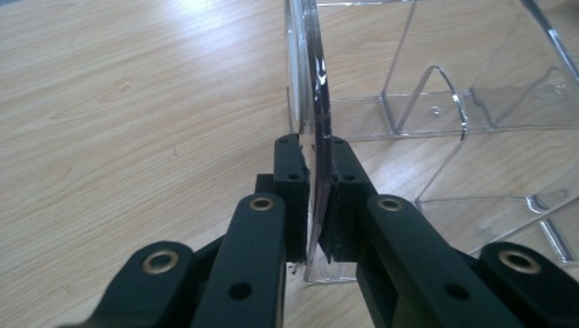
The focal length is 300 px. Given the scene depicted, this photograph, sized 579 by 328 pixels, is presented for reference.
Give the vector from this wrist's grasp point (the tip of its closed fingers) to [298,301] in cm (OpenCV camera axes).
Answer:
(0.0, 8.4, 6.3)

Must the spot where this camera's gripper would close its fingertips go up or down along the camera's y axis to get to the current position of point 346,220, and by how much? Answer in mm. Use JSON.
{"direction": "down", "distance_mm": 21}

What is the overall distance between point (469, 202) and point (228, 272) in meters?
0.197

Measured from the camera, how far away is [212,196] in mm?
206

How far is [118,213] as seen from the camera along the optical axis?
20.0cm

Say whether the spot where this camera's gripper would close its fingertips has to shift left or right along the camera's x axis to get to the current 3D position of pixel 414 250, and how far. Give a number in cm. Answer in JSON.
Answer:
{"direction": "right", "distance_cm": 2.1}

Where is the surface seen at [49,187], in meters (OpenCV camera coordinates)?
(-0.171, 0.017, 0.210)

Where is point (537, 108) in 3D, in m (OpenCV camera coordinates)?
(0.203, -0.046, 0.241)

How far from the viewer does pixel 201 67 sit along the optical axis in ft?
0.892

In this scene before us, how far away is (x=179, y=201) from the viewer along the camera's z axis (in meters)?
0.204

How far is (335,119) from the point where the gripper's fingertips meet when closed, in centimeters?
13.8

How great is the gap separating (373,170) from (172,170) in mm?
146

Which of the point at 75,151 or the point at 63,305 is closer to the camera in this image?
the point at 63,305

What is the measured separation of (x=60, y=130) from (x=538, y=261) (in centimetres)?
29.8

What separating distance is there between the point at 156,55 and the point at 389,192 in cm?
24.4

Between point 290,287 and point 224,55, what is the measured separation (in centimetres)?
21.4

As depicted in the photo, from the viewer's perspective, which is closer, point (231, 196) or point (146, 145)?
point (231, 196)

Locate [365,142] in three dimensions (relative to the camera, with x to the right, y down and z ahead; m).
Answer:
(0.058, -0.016, 0.226)

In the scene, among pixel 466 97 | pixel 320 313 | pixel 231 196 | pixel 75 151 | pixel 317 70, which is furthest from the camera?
pixel 466 97

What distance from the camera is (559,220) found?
19.3 cm

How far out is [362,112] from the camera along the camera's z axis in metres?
0.242

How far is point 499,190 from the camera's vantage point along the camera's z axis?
204 millimetres

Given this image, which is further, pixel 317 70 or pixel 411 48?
pixel 411 48

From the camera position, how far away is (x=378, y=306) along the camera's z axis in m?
0.070

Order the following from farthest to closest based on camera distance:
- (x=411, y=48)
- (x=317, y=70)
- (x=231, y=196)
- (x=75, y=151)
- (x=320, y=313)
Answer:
(x=411, y=48) → (x=75, y=151) → (x=231, y=196) → (x=320, y=313) → (x=317, y=70)

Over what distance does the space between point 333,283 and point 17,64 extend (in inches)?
13.47

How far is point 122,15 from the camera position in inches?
12.40
